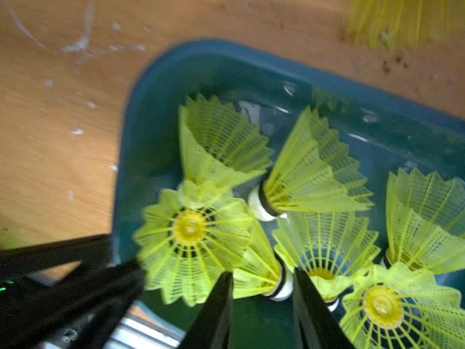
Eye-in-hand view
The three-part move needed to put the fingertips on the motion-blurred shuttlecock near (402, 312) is 99 mm to the right, 55 mm down and 20 mm forward.
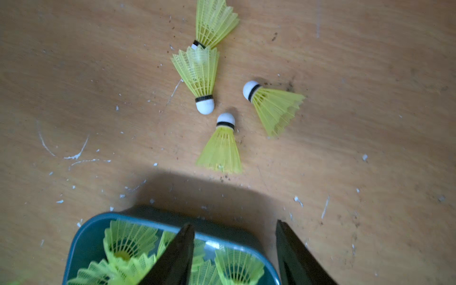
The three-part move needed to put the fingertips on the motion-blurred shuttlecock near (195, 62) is 48 mm to the left, 80 mm up and 178 mm forward.
